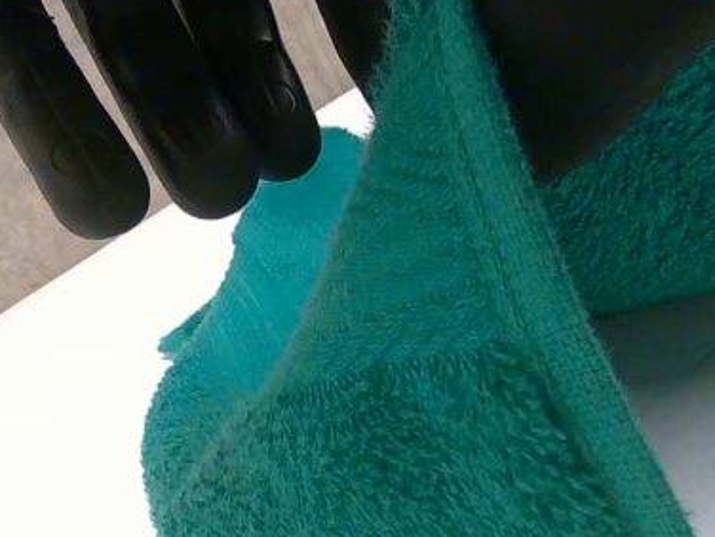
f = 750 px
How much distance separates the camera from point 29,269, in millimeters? Approximately 645 millimeters
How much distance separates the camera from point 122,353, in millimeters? Approximately 444 millimeters
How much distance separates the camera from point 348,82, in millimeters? Approximately 722 millimeters
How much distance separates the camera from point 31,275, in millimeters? Approximately 647 millimeters
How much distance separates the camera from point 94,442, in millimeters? Approximately 363 millimeters
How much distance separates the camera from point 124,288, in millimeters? Approximately 546 millimeters
